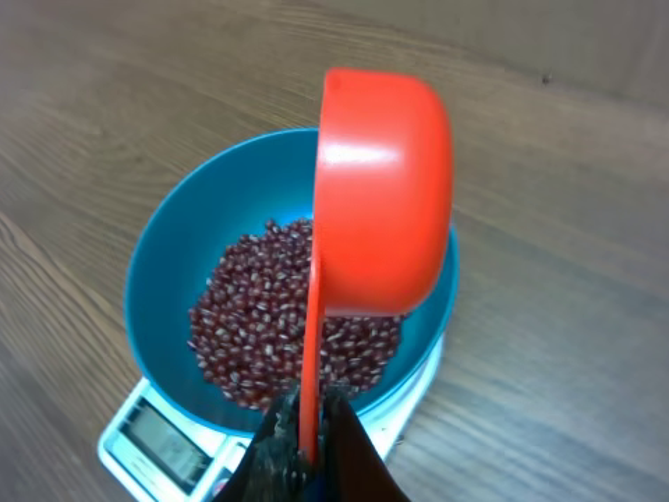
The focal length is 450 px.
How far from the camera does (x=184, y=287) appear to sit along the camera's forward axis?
0.886 feet

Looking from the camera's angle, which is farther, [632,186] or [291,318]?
[632,186]

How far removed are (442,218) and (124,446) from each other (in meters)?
0.27

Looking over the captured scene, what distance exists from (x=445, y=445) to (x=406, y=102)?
227 millimetres

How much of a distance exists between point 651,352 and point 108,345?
14.32 inches

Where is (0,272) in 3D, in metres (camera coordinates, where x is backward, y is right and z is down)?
(-0.384, -0.292, 0.019)

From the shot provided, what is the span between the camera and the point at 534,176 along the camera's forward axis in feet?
1.14

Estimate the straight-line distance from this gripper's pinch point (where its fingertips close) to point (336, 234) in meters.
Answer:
0.04

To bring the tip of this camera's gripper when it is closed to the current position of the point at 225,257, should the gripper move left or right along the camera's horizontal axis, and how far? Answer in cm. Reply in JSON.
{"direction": "left", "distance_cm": 6.9}

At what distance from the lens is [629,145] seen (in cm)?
34.7

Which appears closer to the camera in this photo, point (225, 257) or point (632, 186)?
point (225, 257)

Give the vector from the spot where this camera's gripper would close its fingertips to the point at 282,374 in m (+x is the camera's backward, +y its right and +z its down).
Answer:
(-0.147, -0.025, 0.032)

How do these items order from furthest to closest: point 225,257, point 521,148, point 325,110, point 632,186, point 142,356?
point 521,148
point 632,186
point 225,257
point 142,356
point 325,110

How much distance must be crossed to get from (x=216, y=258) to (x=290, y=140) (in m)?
0.09

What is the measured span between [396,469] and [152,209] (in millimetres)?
285

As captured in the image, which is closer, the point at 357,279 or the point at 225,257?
the point at 357,279

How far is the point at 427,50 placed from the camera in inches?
17.17

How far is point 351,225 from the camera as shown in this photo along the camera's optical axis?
93mm

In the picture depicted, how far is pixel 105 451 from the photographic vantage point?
0.917 ft

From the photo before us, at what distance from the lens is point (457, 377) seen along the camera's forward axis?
0.931ft

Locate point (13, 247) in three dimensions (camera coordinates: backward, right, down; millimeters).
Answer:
(-395, -289, -3)

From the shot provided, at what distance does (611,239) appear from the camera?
1.027ft

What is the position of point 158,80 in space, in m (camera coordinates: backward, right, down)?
(-0.481, -0.191, -0.185)

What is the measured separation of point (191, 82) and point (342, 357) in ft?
1.18

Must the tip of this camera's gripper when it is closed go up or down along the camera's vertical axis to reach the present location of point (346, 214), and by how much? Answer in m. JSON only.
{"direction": "up", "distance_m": 0.042}

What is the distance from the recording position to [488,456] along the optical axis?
260mm

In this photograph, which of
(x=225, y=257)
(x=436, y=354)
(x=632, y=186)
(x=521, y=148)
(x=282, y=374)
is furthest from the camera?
(x=521, y=148)
